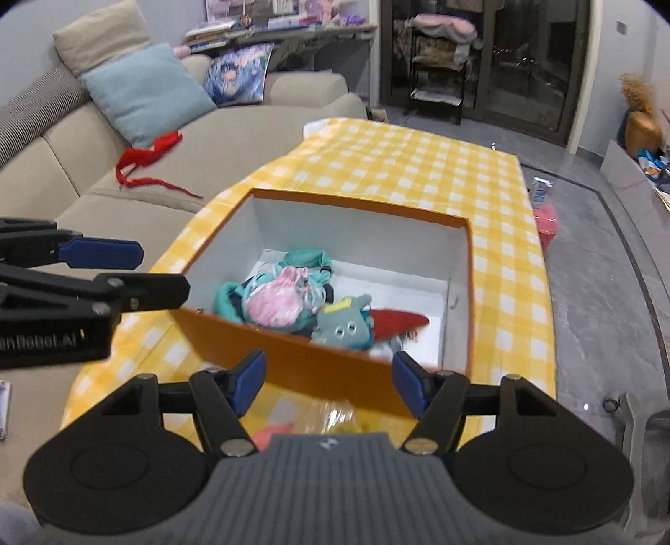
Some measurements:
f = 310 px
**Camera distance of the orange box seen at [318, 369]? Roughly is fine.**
27cm

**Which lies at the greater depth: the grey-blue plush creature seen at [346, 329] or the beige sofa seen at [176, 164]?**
the beige sofa

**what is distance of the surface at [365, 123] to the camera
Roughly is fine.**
87cm

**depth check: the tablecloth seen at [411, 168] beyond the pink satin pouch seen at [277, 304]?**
yes

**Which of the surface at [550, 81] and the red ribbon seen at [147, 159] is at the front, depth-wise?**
the red ribbon seen at [147, 159]

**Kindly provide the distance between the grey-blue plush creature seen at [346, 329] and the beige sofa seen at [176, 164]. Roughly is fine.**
72cm

